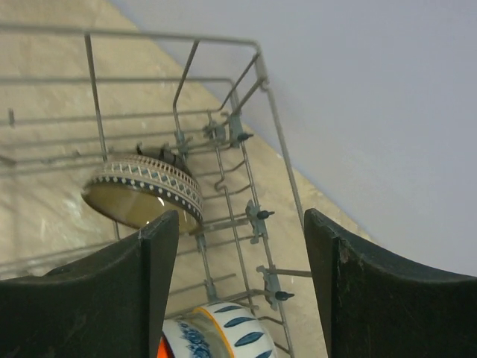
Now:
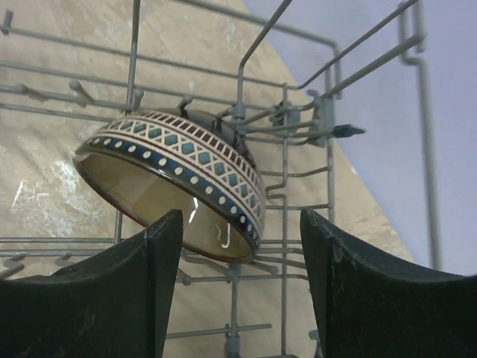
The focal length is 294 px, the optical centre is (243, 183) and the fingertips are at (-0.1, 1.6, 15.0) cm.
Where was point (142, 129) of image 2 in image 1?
[119, 167]
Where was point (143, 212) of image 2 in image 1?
[133, 219]
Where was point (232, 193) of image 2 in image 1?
[182, 194]
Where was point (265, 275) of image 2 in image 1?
[223, 242]
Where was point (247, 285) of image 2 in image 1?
[212, 251]
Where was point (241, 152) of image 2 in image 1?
[181, 168]
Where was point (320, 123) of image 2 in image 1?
[233, 133]
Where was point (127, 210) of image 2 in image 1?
[122, 221]
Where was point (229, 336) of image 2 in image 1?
[207, 286]
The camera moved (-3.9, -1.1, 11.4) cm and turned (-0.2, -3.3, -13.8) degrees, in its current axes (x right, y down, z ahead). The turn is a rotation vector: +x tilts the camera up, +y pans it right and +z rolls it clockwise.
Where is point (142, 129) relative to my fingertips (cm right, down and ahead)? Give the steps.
Same point in image 1: (119, 167)
Lens distortion: small, but the point shifts too little to triangulate reliably
Depth by eye ≈ 13.7 cm
Right of the camera = (x − centre x) × depth / focal length = (142 − 243) × 13.7 / 294 = -4.7 cm
Down from the camera = (y − centre y) × depth / focal length = (129 − 183) × 13.7 / 294 = -2.5 cm
From the fingertips = (right, down, depth) − fingertips = (-4.7, -2.5, 13.7) − (-0.1, 1.6, 15.0) = (-4.6, -4.1, -1.3) cm
If I closed now, would that point be between the fingertips? no
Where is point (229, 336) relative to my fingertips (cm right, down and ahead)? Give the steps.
Same point in image 1: (207, 286)
Lens distortion: small
Corrected for the turn = (207, 286) rotated by (0.2, 3.3, 13.8) degrees = (201, 275)
Parallax in y = 275 − 336 = -61 px
Pixels from centre = 275 − 183 = 92 px
Depth = (focal length × move down − pixels from centre × move ahead) / parallax = (294 × (-1.1) − 92 × 11.4) / (-61) = (-323.4 − 1048.8) / (-61) = -1372.2 / (-61) = 22.5 cm
Right of the camera ≈ -1.1 cm
Down from the camera ≈ 11.9 cm
From the fingertips = (right, down, depth) − fingertips = (-1.1, 11.9, 22.5) − (-0.1, 1.6, 15.0) = (-1.0, 10.3, 7.5) cm
If I closed now, would that point be between the fingertips? no
